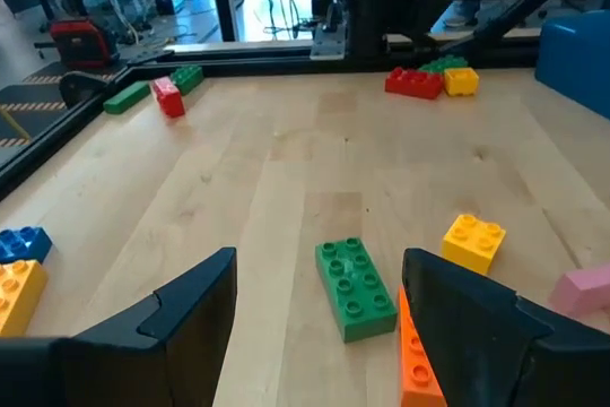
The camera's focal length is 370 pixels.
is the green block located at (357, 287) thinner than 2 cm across no
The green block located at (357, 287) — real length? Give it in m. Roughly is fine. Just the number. 0.07
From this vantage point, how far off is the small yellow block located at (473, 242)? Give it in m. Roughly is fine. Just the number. 0.24
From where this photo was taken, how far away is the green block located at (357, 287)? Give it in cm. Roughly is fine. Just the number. 22
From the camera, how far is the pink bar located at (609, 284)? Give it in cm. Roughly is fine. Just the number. 20
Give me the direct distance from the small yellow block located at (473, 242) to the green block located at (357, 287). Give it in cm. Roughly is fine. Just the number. 9
